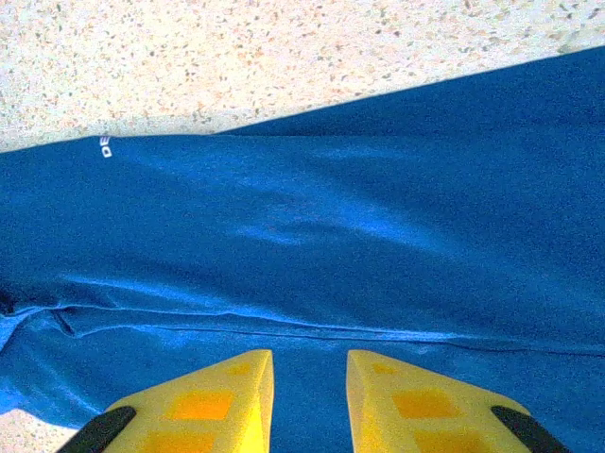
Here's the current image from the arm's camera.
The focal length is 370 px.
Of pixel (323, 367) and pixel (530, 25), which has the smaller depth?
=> It's pixel (530, 25).
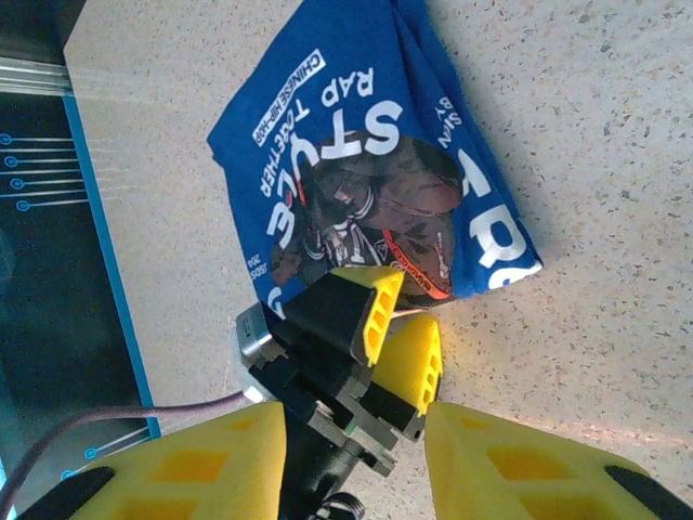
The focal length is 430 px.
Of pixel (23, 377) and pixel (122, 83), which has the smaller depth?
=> It's pixel (122, 83).
